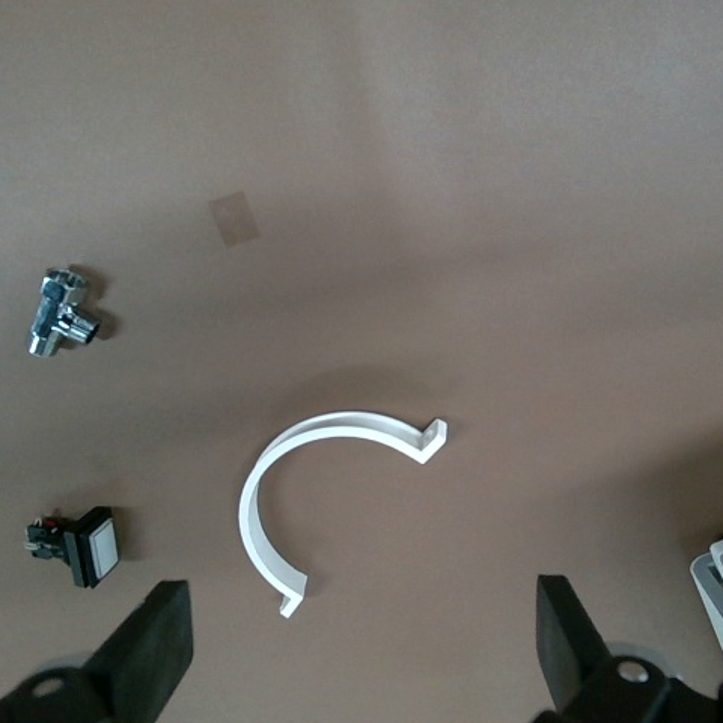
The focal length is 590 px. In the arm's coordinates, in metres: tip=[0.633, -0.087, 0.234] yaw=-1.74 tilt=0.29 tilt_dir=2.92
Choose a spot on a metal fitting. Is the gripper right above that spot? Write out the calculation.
Metal fitting: at (57, 308)
Going straight down, the gripper lands at: (392, 327)
Gap right in the picture ≈ -0.215 m
Gap up in the picture ≈ 0.021 m
Picture right, in the arm's axes = (cos(yaw), sin(yaw)) = (cos(-1.74), sin(-1.74)) = (-0.168, -0.986)
Picture up, in the arm's axes = (-sin(yaw), cos(yaw)) = (0.986, -0.168)
Move = gap right * picture right + gap up * picture up = -0.215 * (-0.168, -0.986) + 0.021 * (0.986, -0.168) = (0.057, 0.208) m
New position = tip + move = (0.633, -0.087) + (0.057, 0.208) = (0.690, 0.121) m
Distance to move = sqrt(0.057^2 + 0.208^2) = 0.216 m
Lined up (within 0.02 m)? 0.216 >= 0.02, so no
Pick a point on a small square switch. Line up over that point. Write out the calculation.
Small square switch: at (80, 544)
Going straight down, the gripper lands at: (392, 327)
Gap right in the picture ≈ -0.228 m
Gap up in the picture ≈ -0.149 m
Picture right, in the arm's axes = (cos(yaw), sin(yaw)) = (cos(-1.74), sin(-1.74)) = (-0.168, -0.986)
Picture up, in the arm's axes = (-sin(yaw), cos(yaw)) = (0.986, -0.168)
Move = gap right * picture right + gap up * picture up = -0.228 * (-0.168, -0.986) + (-0.149) * (0.986, -0.168) = (-0.109, 0.250) m
New position = tip + move = (0.633, -0.087) + (-0.109, 0.250) = (0.524, 0.163) m
Distance to move = sqrt((-0.109)^2 + 0.250^2) = 0.273 m
Lined up before the move (within 0.02 m)? 0.273 >= 0.02, so no
